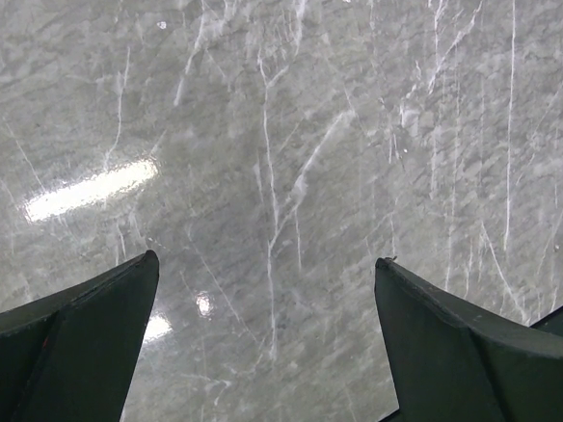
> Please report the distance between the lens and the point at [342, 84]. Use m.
0.368
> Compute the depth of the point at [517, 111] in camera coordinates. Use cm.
43.5
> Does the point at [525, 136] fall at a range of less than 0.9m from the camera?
Yes.
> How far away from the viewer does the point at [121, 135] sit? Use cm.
31.0
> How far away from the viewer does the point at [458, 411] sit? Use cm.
7.8
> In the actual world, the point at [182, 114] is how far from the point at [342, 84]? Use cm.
15.6
